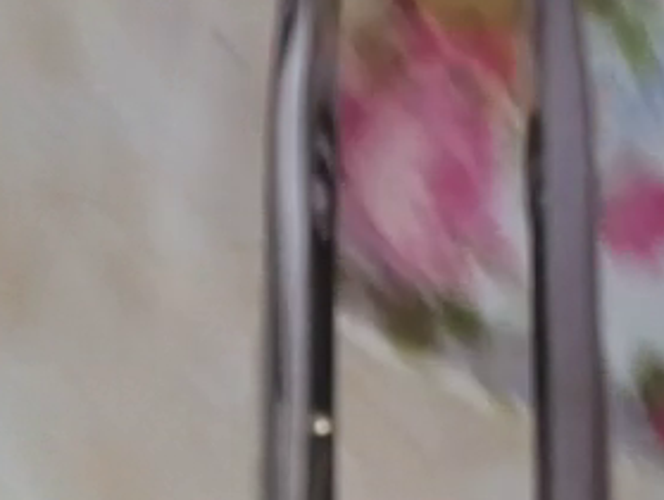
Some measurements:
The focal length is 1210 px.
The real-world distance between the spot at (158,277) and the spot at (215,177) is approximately 2.1 centimeters.
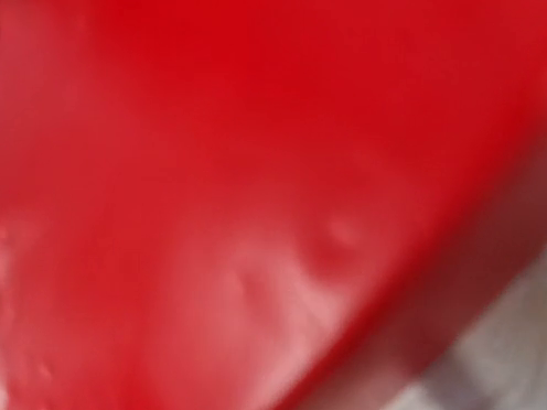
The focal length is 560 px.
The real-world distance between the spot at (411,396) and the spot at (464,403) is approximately 1.4 centimeters.
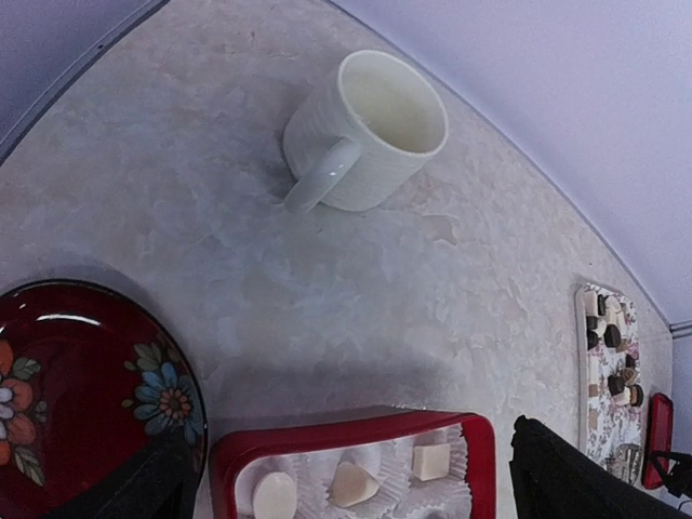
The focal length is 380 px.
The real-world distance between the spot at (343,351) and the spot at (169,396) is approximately 12.3 centimeters.
